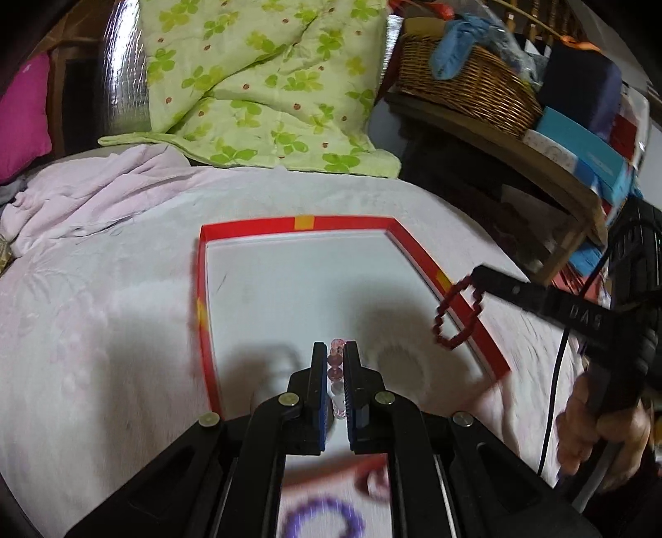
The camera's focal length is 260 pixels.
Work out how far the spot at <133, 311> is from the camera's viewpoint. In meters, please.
0.192 m.

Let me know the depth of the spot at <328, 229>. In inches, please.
13.1 in.

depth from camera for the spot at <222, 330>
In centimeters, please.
20.3 cm.

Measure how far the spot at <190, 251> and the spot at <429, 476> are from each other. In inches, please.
12.0 in.

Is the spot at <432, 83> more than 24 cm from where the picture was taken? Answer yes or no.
Yes.

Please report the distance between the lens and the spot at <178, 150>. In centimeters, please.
42.1 cm.

